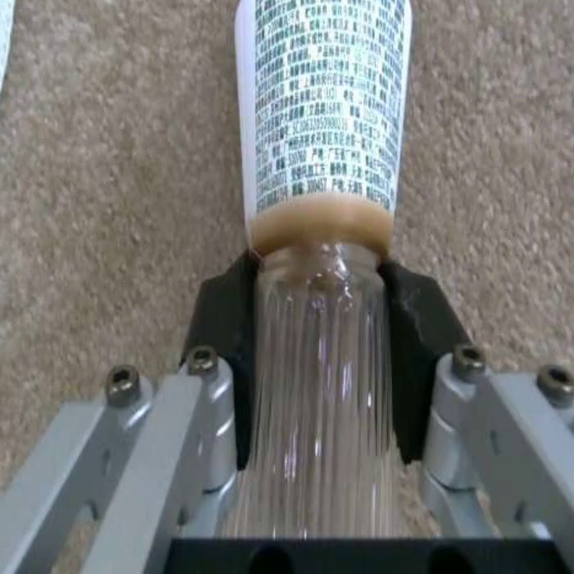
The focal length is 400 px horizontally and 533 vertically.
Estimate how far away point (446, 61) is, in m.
0.176
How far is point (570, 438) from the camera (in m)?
0.064
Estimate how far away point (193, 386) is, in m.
0.078
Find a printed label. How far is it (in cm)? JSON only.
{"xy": [323, 48], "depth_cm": 11.2}
